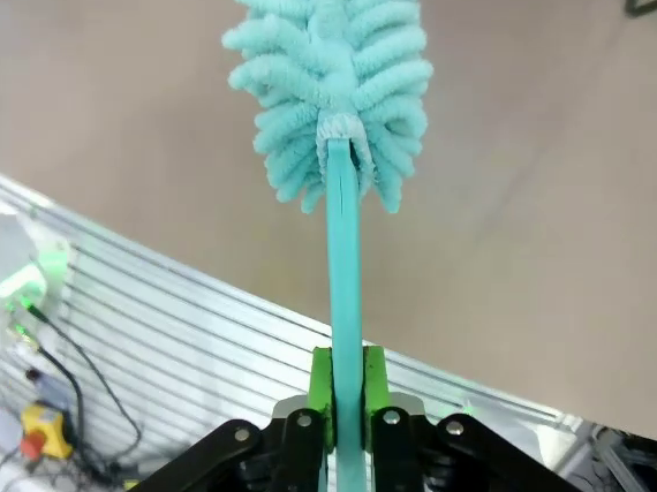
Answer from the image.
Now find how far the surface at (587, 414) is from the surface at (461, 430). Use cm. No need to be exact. Approx. 42 centimeters.
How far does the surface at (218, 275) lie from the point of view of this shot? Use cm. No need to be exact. Approx. 35 centimeters.
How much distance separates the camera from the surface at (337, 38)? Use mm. Approx. 108 millimeters.
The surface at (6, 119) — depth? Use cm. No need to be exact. Approx. 31 centimeters.
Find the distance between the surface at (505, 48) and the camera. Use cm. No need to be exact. Approx. 30 centimeters.
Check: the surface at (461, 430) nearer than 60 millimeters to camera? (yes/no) No.
